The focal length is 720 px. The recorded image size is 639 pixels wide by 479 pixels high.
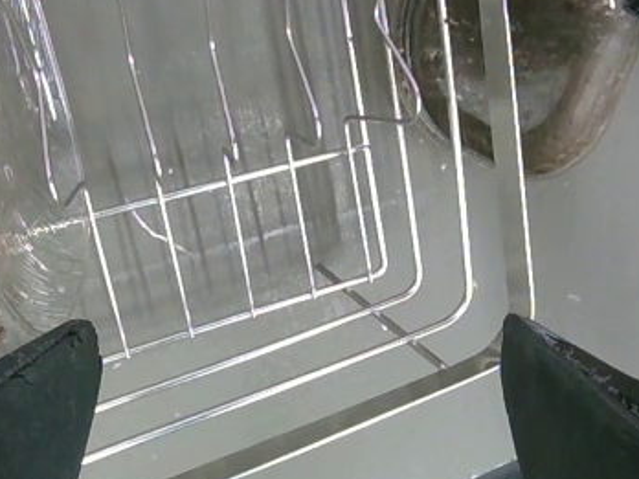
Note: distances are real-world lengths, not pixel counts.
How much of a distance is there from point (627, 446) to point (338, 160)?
0.911ft

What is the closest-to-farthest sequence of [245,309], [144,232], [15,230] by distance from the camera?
[15,230]
[144,232]
[245,309]

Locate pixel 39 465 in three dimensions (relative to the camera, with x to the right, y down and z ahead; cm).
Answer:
(-4.6, 3.7, 11.4)

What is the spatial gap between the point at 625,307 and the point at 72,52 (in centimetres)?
37.0

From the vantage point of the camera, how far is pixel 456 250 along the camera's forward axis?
15.84 inches

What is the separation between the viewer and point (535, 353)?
128 millimetres

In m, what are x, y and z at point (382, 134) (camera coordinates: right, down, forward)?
(0.032, -0.053, 0.368)

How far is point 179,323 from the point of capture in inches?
13.29

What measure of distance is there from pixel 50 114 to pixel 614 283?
1.158 feet

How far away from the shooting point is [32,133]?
29.2 centimetres

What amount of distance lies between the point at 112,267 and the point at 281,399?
4.48 inches

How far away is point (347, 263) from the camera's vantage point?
37.3cm

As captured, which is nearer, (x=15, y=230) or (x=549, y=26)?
(x=15, y=230)

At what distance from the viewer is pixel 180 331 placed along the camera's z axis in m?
0.339

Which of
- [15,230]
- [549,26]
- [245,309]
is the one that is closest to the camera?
[15,230]

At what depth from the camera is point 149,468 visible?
0.344 metres

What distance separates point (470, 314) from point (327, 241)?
10.6cm

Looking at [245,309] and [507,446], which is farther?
[507,446]

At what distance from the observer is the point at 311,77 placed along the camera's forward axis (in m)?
0.345

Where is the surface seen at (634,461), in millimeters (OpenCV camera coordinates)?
(39, 27, 90)

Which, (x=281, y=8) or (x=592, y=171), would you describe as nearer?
(x=281, y=8)

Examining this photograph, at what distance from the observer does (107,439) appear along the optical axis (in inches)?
13.14

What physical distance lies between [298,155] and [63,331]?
0.228 m
